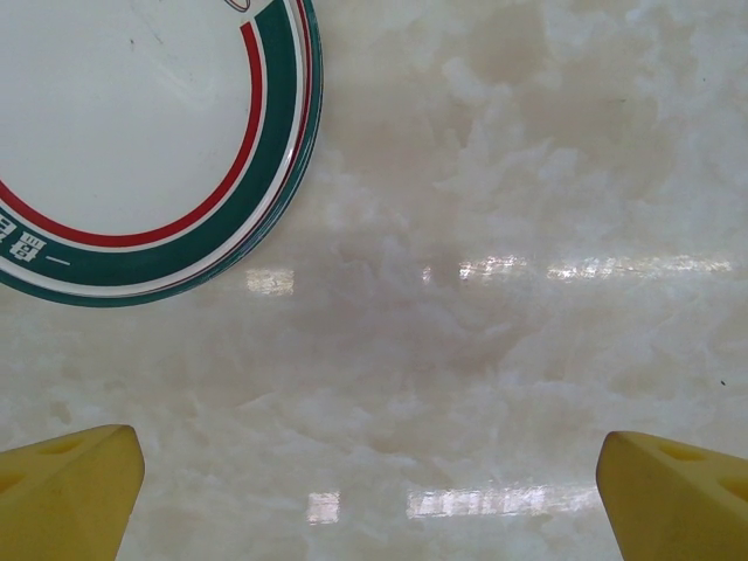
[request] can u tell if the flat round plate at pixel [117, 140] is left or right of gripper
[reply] left
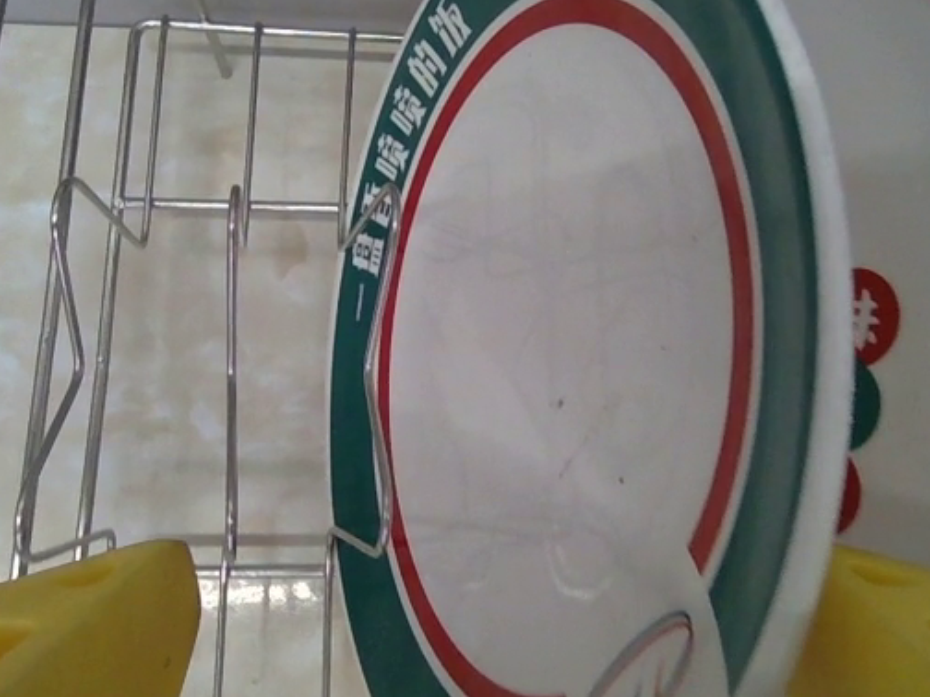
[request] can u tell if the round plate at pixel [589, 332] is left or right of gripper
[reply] right
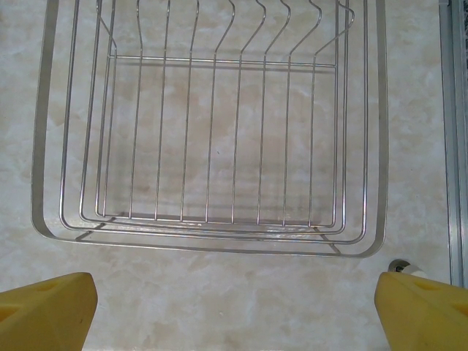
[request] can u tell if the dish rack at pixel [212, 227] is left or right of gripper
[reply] left
